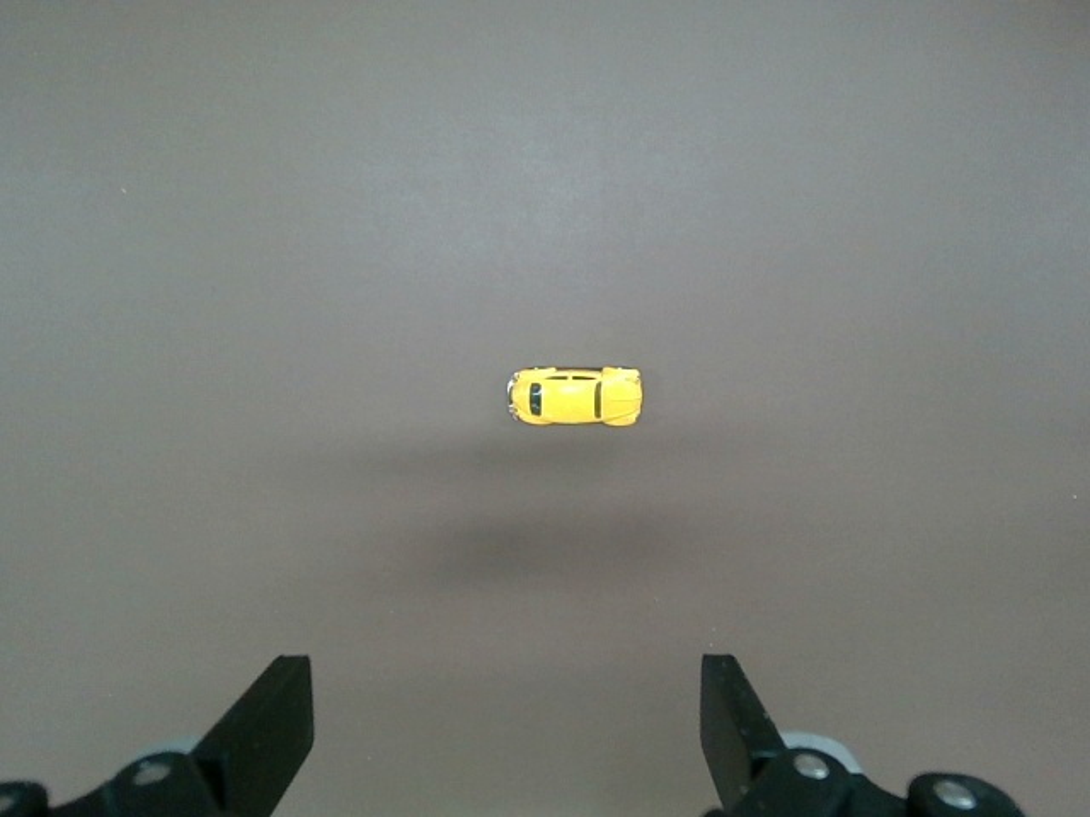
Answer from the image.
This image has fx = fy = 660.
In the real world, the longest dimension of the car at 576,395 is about 10.9 cm.
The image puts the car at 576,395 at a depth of 52.3 cm.
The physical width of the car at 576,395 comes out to 4.5 cm.
